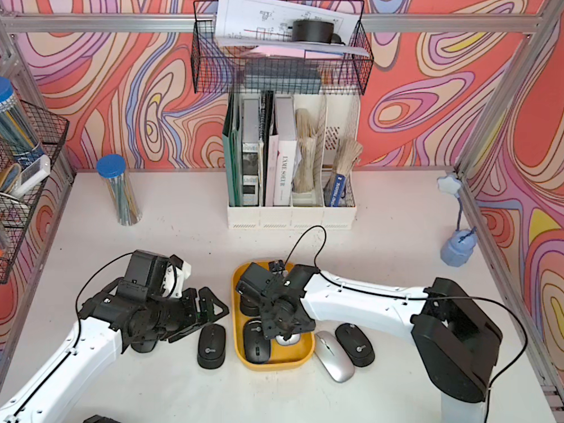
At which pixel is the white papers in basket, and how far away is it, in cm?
(240, 17), 86.8 cm
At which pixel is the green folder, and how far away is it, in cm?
(233, 140), 88.5 cm
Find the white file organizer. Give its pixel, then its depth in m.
(292, 160), 0.964 m
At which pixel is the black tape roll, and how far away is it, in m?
(303, 31), 0.842 m
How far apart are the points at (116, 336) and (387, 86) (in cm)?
87.5
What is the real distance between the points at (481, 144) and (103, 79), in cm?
104.9
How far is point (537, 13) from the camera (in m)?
0.91
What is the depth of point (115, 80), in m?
1.04
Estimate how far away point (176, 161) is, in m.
1.25
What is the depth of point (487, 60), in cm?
100.1
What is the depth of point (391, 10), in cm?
92.1
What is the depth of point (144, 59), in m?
1.00
